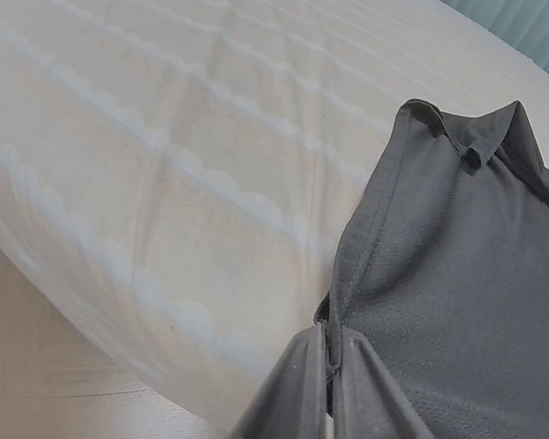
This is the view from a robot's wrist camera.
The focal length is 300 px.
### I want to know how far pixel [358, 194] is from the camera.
20.7 cm from the camera.

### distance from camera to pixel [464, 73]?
42.1 cm.

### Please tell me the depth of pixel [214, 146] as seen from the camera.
20.4 cm or so.

